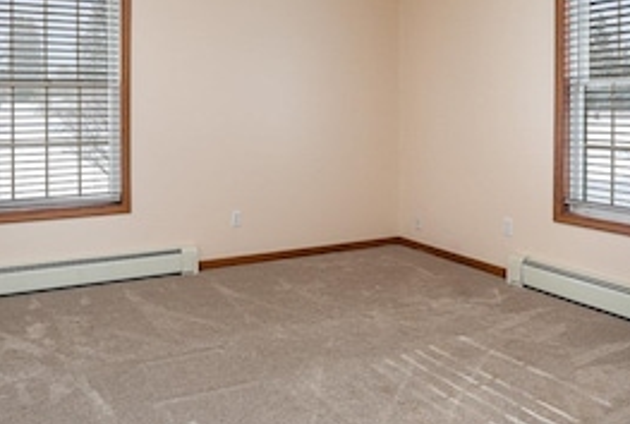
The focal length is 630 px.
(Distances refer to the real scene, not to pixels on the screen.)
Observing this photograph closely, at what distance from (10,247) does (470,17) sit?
3620mm

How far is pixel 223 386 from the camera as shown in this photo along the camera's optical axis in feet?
9.41

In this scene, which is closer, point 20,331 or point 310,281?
point 20,331

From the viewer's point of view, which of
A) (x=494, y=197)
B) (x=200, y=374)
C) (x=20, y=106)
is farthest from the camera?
(x=494, y=197)

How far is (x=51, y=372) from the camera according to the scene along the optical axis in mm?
2921

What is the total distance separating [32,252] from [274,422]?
2316 mm

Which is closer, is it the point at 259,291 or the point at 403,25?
the point at 259,291

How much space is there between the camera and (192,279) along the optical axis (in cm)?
446

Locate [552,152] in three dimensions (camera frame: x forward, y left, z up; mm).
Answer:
(4226, -1515, 412)

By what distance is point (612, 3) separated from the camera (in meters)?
3.80

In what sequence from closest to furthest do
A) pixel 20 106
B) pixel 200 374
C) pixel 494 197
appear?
pixel 200 374, pixel 20 106, pixel 494 197

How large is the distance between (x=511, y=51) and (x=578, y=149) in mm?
819

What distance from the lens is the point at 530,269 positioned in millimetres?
4365

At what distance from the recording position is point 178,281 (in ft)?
14.4

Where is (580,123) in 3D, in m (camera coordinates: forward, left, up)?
(4.10, -1.65, 0.58)

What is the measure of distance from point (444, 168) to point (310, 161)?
106 cm

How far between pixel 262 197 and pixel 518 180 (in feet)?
6.13

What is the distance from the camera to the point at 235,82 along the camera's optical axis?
470 centimetres

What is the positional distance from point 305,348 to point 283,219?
189 centimetres

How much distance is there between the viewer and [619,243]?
3.93m

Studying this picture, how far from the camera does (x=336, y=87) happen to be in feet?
17.0

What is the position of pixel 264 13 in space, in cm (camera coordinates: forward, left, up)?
(474, 40, 155)
